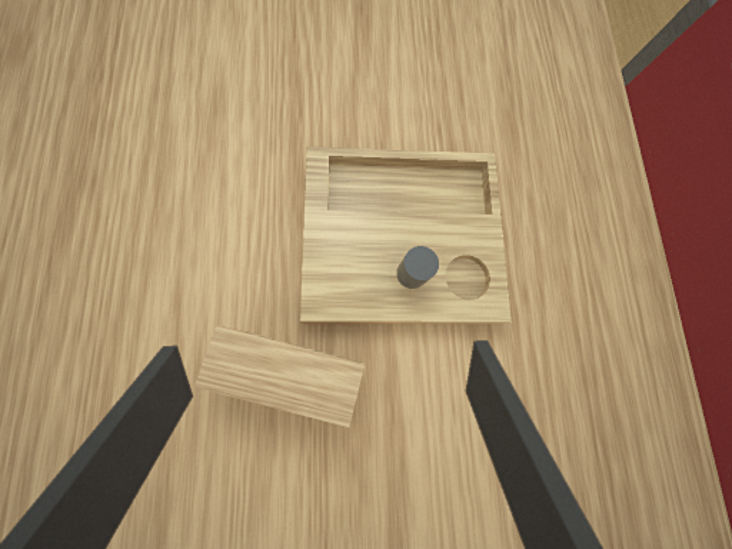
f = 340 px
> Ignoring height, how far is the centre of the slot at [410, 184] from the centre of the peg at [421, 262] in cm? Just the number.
8
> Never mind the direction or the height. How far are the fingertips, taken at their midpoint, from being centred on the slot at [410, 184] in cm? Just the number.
16
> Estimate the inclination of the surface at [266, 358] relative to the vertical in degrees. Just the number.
90
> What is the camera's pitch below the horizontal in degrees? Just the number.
77
